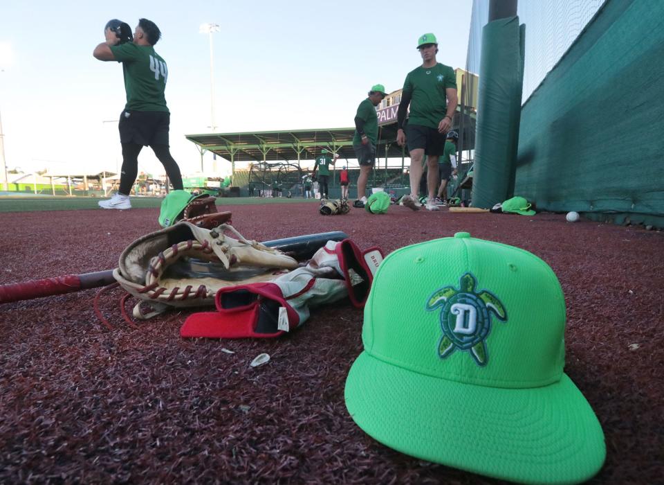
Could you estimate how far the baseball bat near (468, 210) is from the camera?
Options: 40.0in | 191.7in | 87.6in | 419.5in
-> 191.7in
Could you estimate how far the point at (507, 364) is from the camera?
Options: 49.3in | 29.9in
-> 49.3in
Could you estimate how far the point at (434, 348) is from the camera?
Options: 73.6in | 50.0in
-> 50.0in
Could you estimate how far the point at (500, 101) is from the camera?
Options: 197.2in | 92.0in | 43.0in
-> 197.2in
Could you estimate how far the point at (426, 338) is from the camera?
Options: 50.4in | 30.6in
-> 50.4in
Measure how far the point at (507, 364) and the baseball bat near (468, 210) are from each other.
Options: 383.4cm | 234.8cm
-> 383.4cm
